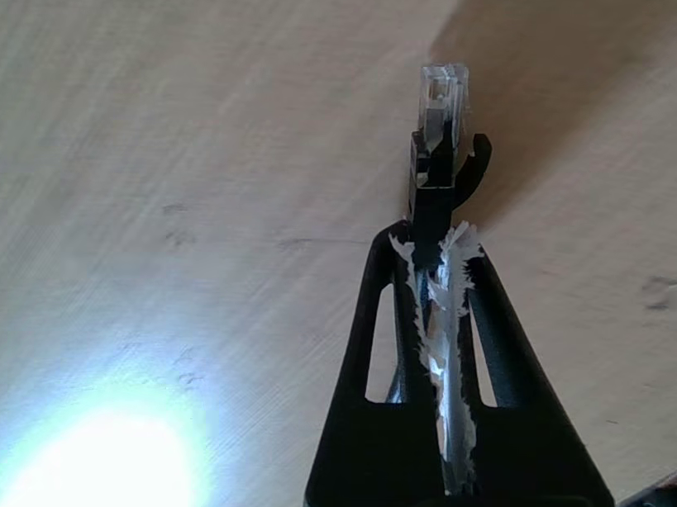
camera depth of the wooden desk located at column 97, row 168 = 114 millimeters
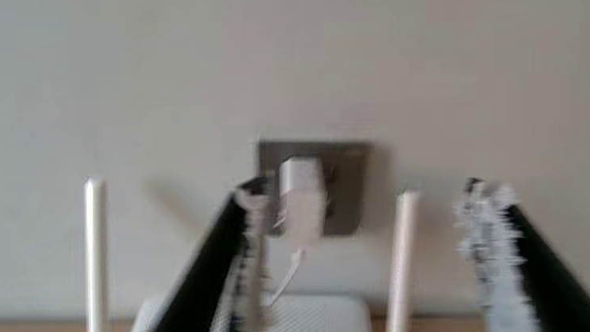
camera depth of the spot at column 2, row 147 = 430 millimeters
